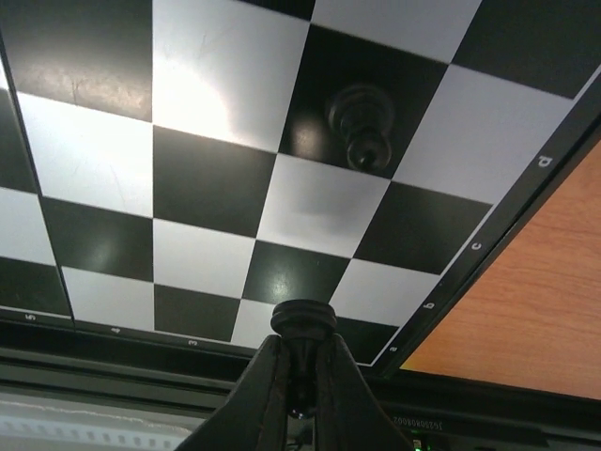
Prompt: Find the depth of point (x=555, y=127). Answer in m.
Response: ~0.089 metres

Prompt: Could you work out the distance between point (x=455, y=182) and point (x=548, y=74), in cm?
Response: ~3.2 centimetres

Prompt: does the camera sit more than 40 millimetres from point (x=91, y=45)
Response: Yes

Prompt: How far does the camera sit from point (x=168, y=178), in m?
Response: ~0.101 metres

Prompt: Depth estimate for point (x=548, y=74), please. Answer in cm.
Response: ~8.1 centimetres

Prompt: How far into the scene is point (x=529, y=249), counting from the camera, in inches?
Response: ~5.5 inches

